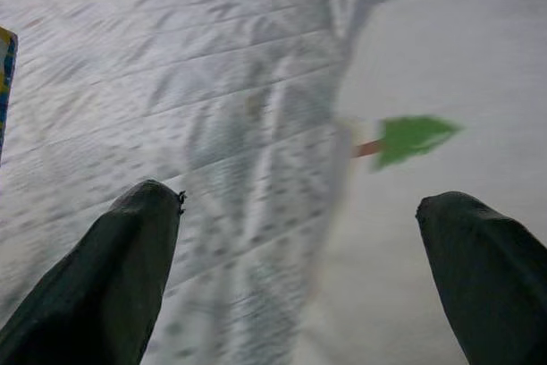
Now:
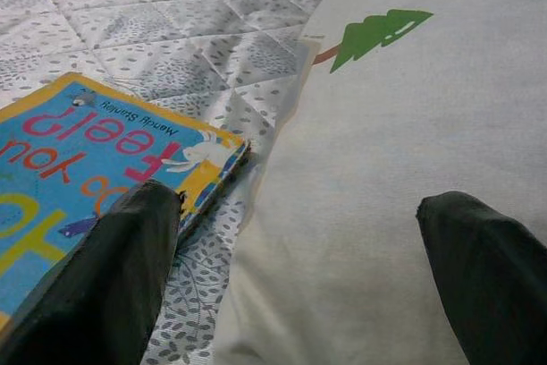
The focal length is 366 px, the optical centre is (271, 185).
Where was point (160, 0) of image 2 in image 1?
[193, 57]
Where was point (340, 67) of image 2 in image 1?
[382, 168]
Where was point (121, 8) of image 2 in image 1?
[160, 71]
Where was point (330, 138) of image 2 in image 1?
[381, 244]
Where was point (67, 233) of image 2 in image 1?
hidden
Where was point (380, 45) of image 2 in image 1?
[418, 154]
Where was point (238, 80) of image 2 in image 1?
[275, 136]
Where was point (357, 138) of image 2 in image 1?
[407, 249]
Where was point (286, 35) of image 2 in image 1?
[314, 82]
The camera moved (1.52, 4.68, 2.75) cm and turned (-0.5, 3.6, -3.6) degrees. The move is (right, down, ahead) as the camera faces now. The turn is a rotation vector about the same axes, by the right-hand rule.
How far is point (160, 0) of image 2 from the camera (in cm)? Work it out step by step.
Same point in image 1: (193, 57)
Lens distortion: small
With the camera's turn undone = (193, 57) rotated by (0.5, -3.6, 3.6) degrees = (177, 46)
Shift in y = 46 − 0 = 46 px
Pixels from centre = 46 − 185 = -139 px
Depth = (focal length × move down − pixels from centre × move ahead) / shift = (366 × 4.68 − (-139) × 2.75) / 46 = (1712.88 − (-382.25)) / 46 = 2095.13 / 46 = 45.5 cm
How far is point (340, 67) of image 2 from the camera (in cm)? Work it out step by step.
Same point in image 1: (382, 168)
Lens distortion: small
With the camera's turn undone = (382, 168) rotated by (0.5, -3.6, 3.6) degrees = (358, 171)
Shift in y = 171 − 67 = 104 px
Pixels from centre = 171 − 185 = -14 px
Depth = (focal length × move down − pixels from centre × move ahead) / shift = (366 × 4.68 − (-14) × 2.75) / 104 = (1712.88 − (-38.5)) / 104 = 1751.38 / 104 = 16.8 cm
